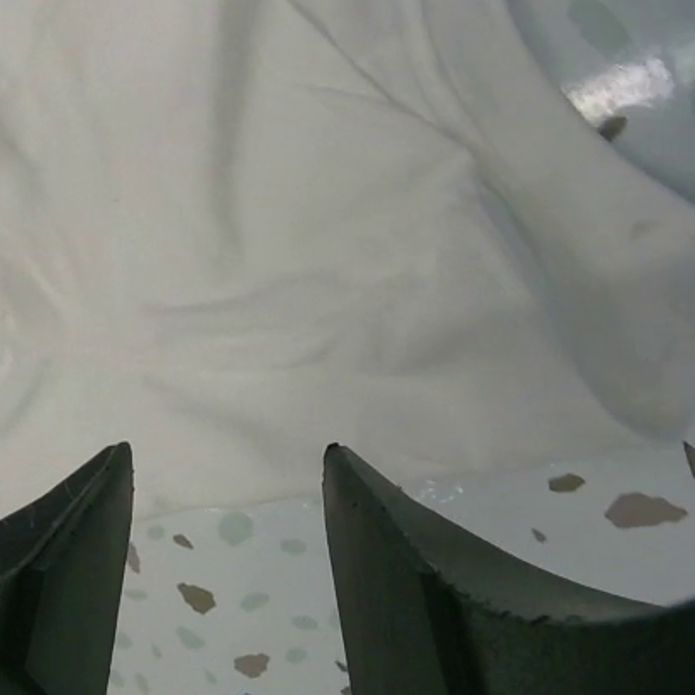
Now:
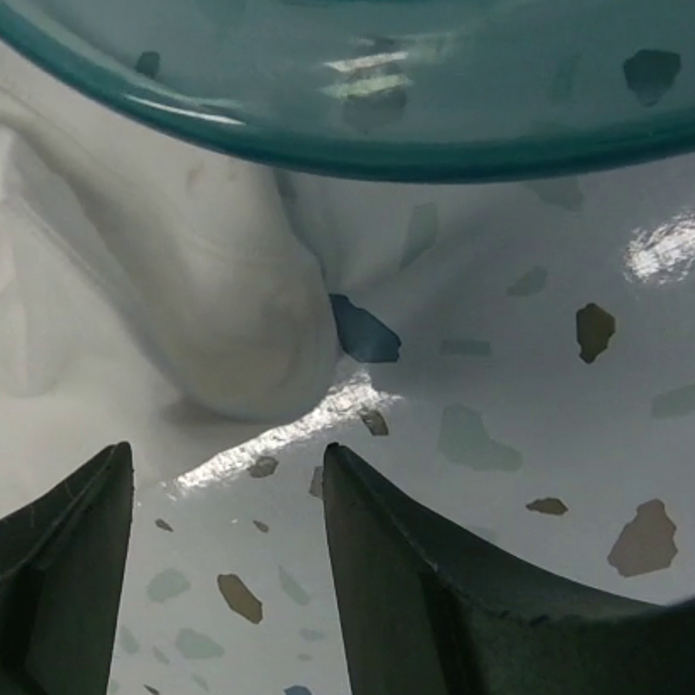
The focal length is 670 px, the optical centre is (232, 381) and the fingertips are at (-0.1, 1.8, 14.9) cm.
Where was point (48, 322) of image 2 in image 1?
[439, 314]
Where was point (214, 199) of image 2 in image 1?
[664, 251]
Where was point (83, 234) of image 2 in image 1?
[527, 252]
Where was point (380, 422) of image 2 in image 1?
out of view
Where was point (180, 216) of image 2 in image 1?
[610, 258]
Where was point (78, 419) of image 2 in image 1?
[425, 404]
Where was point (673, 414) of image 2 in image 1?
out of view
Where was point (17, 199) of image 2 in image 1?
[469, 208]
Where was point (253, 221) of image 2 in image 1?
out of view
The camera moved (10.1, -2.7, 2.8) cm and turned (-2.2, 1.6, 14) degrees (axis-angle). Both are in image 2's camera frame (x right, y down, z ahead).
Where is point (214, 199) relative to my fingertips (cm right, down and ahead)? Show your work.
Match in image 1: (664, 251)
Lens distortion: small
Corrected for the turn = (664, 251) rotated by (2.2, -1.6, -14) degrees = (596, 128)
Shift in x = 596 - 214 = 382 px
Pixels from centre = 596 - 232 = 364 px
Depth = (focal length * move right - pixels from centre * move ahead) / shift = (670 * 10.1 - 364 * 2.8) / 382 = (6767 - 1019.2) / 382 = 5747.8 / 382 = 15.0 cm
Right of the camera = (x - centre x) * depth / focal length = (214 - 232) * 15.0 / 670 = -0.4 cm
Down from the camera = (y - centre y) * depth / focal length = (199 - 381) * 15.0 / 670 = -4.1 cm
Offset = (right, down, depth) - fingertips = (-0.4, -4.1, 15.0) - (-0.1, 1.8, 14.9) = (-0.3, -5.9, 0.1) cm
Would closing now pinch that exact spot? no
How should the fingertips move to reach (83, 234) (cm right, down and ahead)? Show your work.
Match in image 1: (527, 252)
Lens distortion: small
Corrected for the turn = (527, 252) rotated by (2.2, -1.6, -14) degrees = (465, 161)
Shift in x = 465 - 83 = 382 px
Pixels from centre = 465 - 232 = 233 px
Depth = (focal length * move right - pixels from centre * move ahead) / shift = (670 * 10.1 - 233 * 2.8) / 382 = (6767 - 652.4) / 382 = 6114.6 / 382 = 16.0 cm
Right of the camera = (x - centre x) * depth / focal length = (83 - 232) * 16.0 / 670 = -3.6 cm
Down from the camera = (y - centre y) * depth / focal length = (234 - 381) * 16.0 / 670 = -3.5 cm
Offset = (right, down, depth) - fingertips = (-3.6, -3.5, 16.0) - (-0.1, 1.8, 14.9) = (-3.5, -5.3, 1.1) cm
Would closing now pinch that exact spot? no
